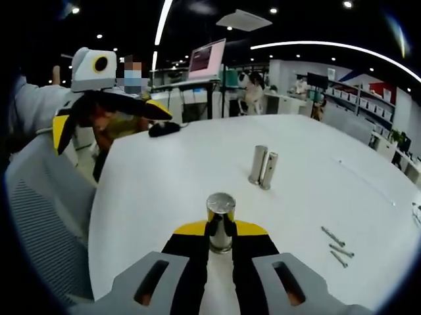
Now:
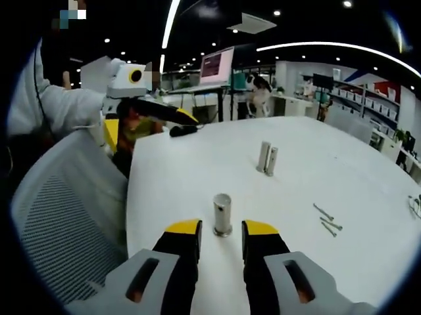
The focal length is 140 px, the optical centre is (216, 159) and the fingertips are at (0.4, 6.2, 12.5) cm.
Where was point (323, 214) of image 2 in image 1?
[333, 240]
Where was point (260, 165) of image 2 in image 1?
[253, 175]
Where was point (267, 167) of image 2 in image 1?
[262, 177]
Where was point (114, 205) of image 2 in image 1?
[77, 217]
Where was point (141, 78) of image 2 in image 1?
[107, 66]
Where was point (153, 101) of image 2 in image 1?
[121, 93]
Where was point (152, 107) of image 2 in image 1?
[119, 100]
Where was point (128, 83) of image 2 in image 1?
[92, 73]
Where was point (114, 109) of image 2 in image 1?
[70, 104]
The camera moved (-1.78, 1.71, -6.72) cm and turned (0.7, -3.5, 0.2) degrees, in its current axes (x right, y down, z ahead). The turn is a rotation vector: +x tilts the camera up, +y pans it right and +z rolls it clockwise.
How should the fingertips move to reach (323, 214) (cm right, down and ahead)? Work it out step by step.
In image 1: (333, 240)
Lens distortion: too large to triangulate
Depth ≈ 17.6 cm
Right of the camera ≈ 18.6 cm
Down from the camera ≈ 9.5 cm
Offset = (right, down, depth) − fingertips = (18.6, 9.5, 17.6) − (0.4, 6.2, 12.5) = (18.2, 3.3, 5.1) cm
Between the fingers? no
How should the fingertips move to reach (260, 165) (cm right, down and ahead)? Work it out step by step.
In image 1: (253, 175)
Lens distortion: small
Without the rotation = (253, 175) rotated by (-0.7, 3.5, -0.2) degrees = (262, 177)
Shift in y = 177 − 165 = 12 px
Pixels from centre = 177 − 159 = 18 px
Depth = (focal length × move down − pixels from centre × move ahead) ÷ shift = (140 × 1.71 − 18 × (-6.72)) ÷ 12 = (239.4 − (-120.96)) ÷ 12 = 360.36 ÷ 12 = 30.0 cm
Right of the camera ≈ 9.6 cm
Down from the camera ≈ 1.3 cm
Offset = (right, down, depth) − fingertips = (9.6, 1.3, 30.0) − (0.4, 6.2, 12.5) = (9.2, -4.9, 17.5) cm
Between the fingers? no
